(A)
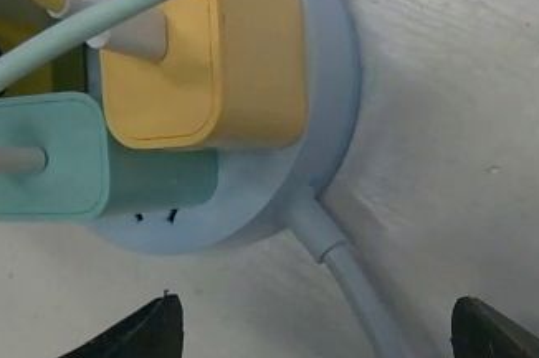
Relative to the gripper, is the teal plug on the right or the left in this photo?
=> Left
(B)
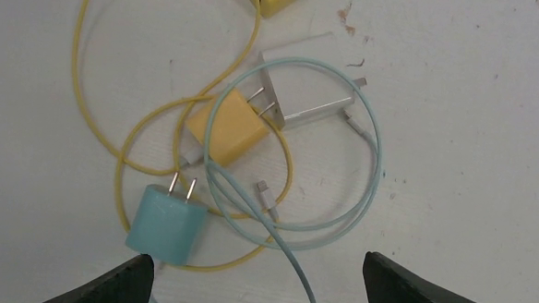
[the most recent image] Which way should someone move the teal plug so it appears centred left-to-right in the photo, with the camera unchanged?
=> Right
